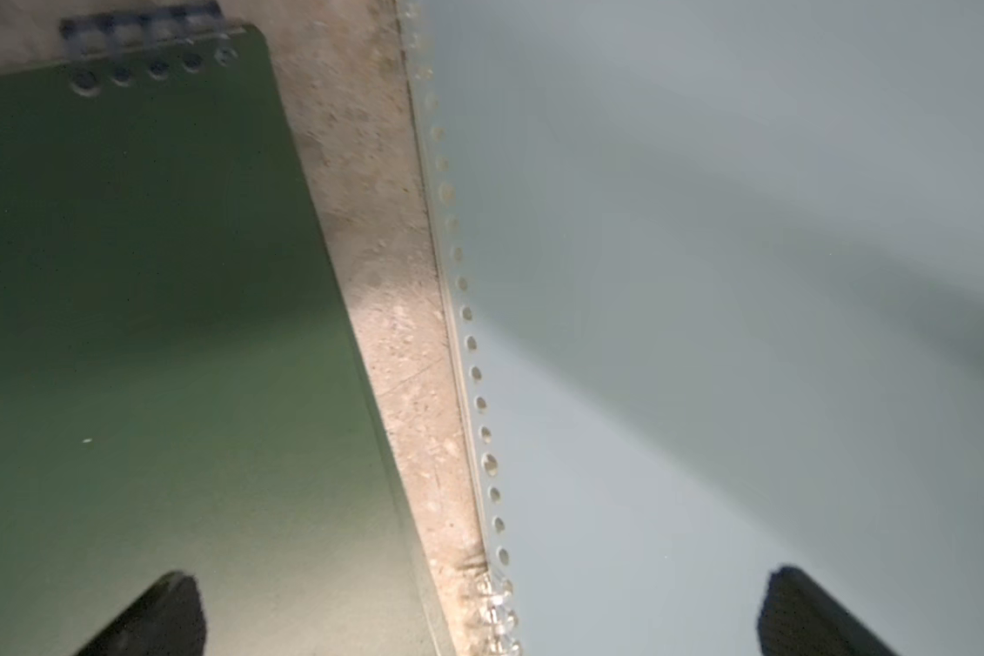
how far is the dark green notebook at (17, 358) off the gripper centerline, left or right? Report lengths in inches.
5 in to the left
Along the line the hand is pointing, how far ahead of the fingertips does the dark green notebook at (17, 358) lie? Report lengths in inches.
roughly 3 in
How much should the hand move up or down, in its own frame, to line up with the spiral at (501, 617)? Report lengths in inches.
4 in down
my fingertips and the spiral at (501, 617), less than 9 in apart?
yes
